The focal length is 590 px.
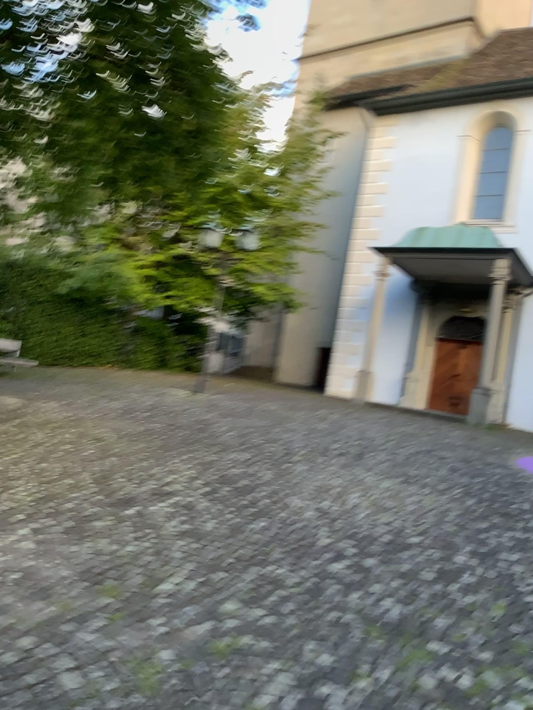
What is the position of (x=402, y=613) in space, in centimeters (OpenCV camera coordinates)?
(70, 136, 301)

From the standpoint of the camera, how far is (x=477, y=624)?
2.97 meters

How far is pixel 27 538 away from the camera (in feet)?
11.7

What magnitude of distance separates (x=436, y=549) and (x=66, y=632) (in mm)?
2589

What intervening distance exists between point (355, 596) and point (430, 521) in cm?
184

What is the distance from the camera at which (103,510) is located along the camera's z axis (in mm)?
4211

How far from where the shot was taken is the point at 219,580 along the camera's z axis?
3211 mm

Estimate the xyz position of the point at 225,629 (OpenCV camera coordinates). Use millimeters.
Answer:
(-183, 1276, 2660)

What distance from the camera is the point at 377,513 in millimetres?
4902

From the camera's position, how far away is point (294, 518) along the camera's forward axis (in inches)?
178

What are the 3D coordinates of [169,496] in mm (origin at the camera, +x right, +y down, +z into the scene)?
(-777, 1207, 4762)

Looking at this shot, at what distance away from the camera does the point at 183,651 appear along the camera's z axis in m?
2.44

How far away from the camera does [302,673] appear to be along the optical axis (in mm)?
2375

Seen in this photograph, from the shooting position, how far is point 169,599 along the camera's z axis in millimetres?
2914
